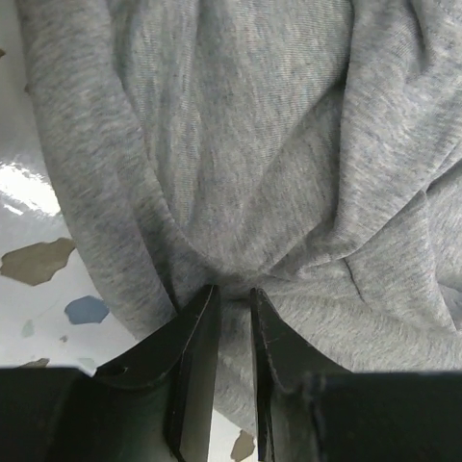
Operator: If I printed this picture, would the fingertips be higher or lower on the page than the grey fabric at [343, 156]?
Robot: lower
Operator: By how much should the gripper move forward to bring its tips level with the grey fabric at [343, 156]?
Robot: 1.3 inches
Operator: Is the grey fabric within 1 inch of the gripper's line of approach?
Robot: no
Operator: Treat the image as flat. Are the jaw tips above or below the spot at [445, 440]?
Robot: above
